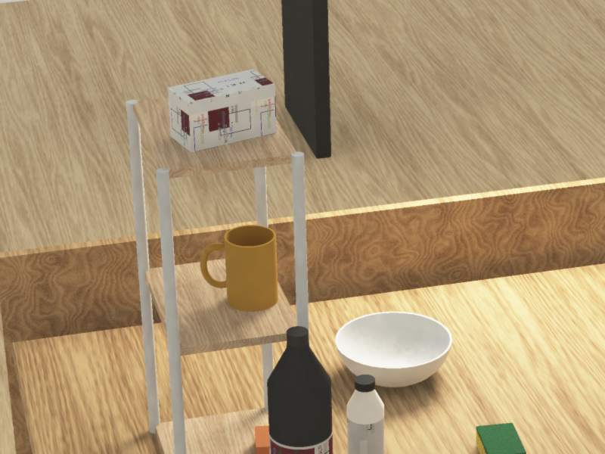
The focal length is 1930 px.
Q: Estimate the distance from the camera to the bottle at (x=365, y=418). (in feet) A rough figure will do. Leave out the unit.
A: 9
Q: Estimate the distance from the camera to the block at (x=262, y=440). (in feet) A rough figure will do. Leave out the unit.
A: 9
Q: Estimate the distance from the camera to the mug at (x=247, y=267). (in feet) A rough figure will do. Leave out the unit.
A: 9
